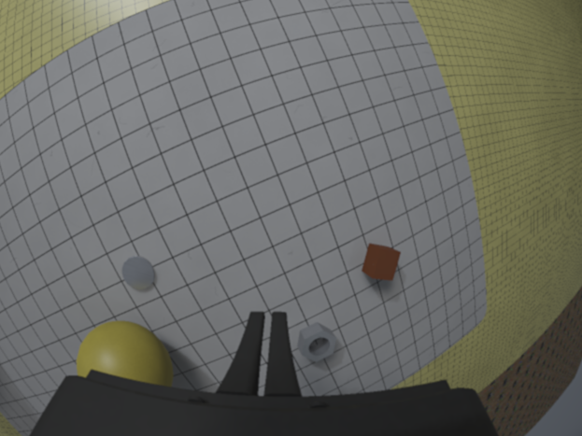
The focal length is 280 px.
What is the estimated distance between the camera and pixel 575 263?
0.34 m

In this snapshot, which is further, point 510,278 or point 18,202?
point 510,278

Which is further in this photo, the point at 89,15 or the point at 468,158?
the point at 468,158

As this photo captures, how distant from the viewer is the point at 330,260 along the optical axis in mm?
204

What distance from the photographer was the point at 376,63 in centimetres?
19.0

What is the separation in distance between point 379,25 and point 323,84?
3.13 inches

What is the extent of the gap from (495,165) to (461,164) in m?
0.06

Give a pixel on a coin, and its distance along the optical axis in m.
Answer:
(138,273), 0.170 m

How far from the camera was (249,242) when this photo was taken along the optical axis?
0.615 feet

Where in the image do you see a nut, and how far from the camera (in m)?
[320,347], 0.207 m

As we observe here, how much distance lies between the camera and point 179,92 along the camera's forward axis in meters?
0.16

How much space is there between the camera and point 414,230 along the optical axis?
21.9 centimetres

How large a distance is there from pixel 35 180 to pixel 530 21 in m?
0.60

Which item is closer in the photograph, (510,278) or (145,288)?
(145,288)

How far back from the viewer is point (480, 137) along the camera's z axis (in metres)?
0.23

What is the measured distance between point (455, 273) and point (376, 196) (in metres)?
0.12

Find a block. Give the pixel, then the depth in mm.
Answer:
(380,261), 194 mm

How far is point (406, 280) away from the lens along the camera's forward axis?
22.4 centimetres

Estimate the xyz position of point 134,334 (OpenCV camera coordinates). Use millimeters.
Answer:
(-93, 70, 142)

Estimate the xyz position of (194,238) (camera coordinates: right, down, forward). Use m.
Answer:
(-0.063, 0.013, 0.178)

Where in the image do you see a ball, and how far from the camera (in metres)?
[125,353], 0.127 metres
